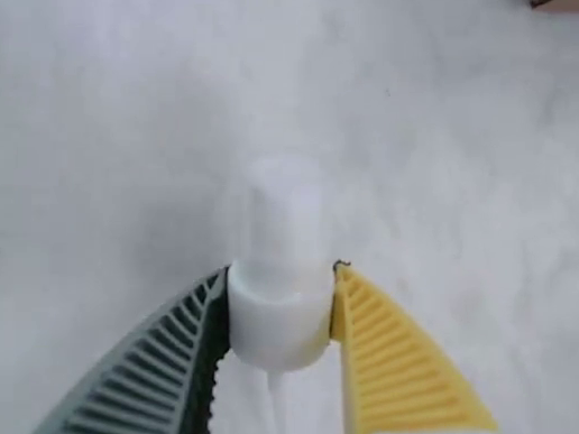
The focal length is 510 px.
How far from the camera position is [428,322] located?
15.1 cm

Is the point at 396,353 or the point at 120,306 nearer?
the point at 396,353

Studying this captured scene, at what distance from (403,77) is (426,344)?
7.1cm

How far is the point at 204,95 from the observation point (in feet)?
0.44

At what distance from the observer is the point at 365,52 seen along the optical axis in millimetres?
136

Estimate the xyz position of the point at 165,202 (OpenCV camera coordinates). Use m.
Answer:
(-0.034, -0.004, 0.138)

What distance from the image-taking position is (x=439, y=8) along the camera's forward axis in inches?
5.32

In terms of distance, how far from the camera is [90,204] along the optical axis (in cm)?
13.9

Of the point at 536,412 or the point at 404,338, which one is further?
the point at 536,412

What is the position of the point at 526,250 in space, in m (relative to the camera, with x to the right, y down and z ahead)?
(0.067, 0.009, 0.148)

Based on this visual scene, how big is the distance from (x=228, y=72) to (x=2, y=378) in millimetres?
108

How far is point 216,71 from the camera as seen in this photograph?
5.26 inches

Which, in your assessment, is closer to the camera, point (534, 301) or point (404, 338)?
point (404, 338)

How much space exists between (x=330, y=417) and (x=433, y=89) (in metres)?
0.10

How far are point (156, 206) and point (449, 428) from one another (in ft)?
0.29

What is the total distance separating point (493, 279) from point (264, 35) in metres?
0.09

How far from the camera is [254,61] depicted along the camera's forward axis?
0.13m

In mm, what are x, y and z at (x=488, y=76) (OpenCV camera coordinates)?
(54, -38, 139)

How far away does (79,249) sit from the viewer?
0.14 m

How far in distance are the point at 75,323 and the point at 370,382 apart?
90mm

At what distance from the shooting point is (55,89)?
13.4 centimetres
